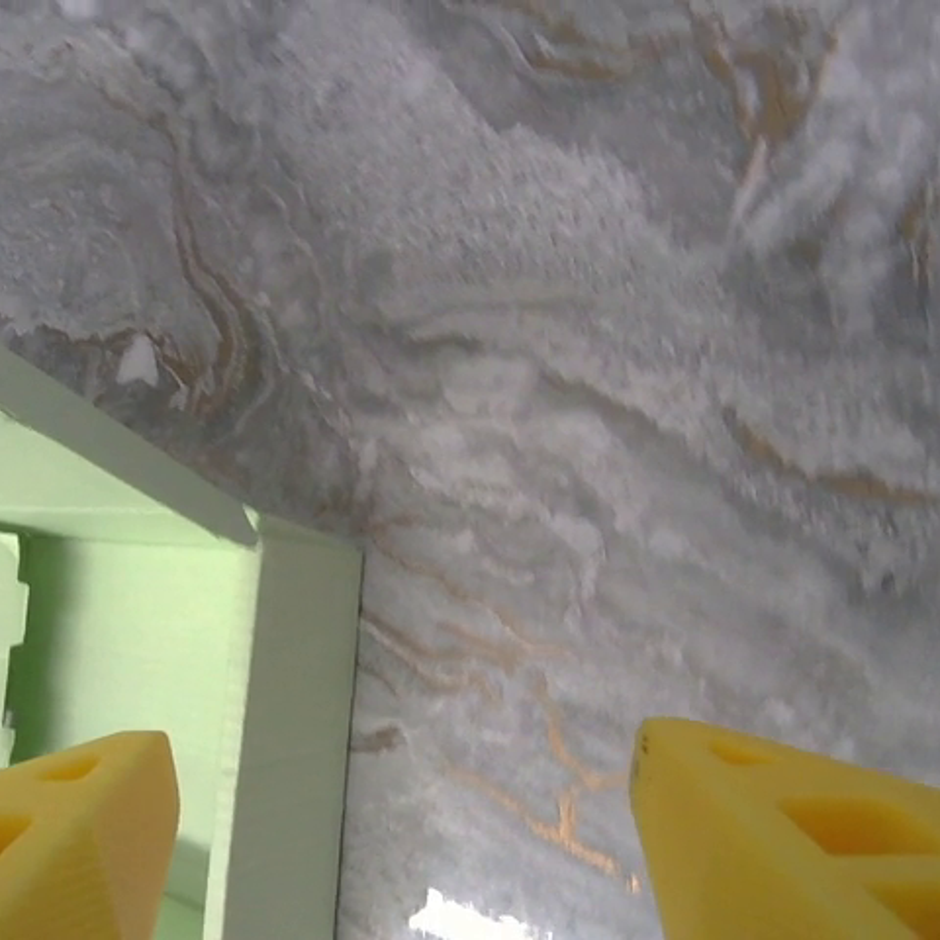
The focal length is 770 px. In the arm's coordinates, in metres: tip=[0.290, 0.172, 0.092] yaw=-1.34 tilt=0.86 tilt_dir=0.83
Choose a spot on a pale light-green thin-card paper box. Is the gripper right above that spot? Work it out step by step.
Pale light-green thin-card paper box: pixel (89, 592)
Where the gripper would land: (612, 714)
Gap right in the image: about -0.174 m
Gap up in the image: about 0.036 m
Image right, in the arm's axes = (cos(yaw), sin(yaw)) = (cos(-1.34), sin(-1.34)) = (0.229, -0.973)
Image up, in the arm's axes = (-sin(yaw), cos(yaw)) = (0.973, 0.229)
Move = gap right * image right + gap up * image up = -0.174 * (0.229, -0.973) + 0.036 * (0.973, 0.229) = (-0.005, 0.178) m
Target = tip + move = (0.290, 0.172) + (-0.005, 0.178) = (0.285, 0.350) m
Distance to move = sqrt((-0.005)^2 + 0.178^2) = 0.178 m
Lined up (within 0.02 m)? 0.178 >= 0.02, so no
